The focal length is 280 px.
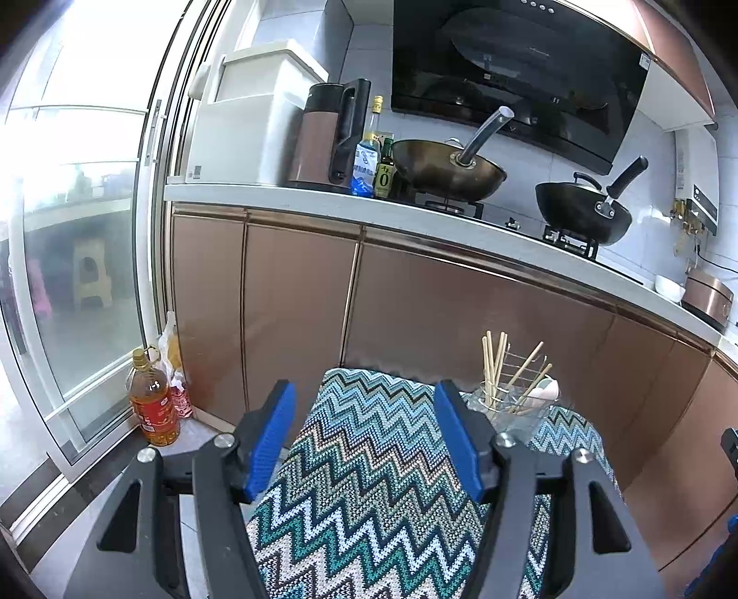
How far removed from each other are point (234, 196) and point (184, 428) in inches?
32.00

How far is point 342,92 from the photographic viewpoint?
46.0cm

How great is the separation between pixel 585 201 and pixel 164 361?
129.0 cm

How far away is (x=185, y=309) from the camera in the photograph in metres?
0.679

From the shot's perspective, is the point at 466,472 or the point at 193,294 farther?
the point at 193,294

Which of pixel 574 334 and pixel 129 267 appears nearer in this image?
pixel 574 334

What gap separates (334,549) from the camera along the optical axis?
0.231 metres

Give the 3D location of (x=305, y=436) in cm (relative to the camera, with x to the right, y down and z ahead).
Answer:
(-8.9, 18.6, 38.3)

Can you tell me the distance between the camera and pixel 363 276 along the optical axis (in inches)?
20.95

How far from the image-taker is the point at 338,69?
823 millimetres

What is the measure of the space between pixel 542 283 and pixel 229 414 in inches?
36.08

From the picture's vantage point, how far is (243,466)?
6.7 cm

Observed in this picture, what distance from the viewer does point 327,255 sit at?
53.5 cm

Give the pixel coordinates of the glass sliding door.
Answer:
(69, 276)

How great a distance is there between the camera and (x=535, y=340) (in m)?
0.494

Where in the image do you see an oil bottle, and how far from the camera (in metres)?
[152, 401], 0.635 metres

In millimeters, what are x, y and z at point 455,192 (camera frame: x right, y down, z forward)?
(234, -306, 664)

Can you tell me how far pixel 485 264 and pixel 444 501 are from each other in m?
0.392

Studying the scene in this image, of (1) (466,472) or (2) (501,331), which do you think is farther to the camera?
(2) (501,331)
